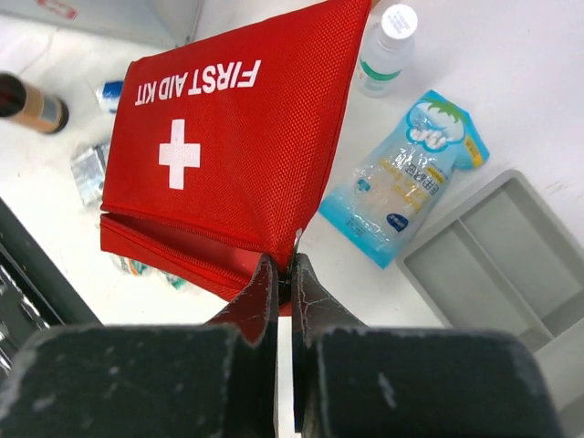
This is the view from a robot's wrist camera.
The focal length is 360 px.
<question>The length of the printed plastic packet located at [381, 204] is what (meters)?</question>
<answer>0.171</answer>
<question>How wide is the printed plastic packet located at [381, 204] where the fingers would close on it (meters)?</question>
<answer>0.080</answer>
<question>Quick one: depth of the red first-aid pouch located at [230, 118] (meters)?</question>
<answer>0.159</answer>
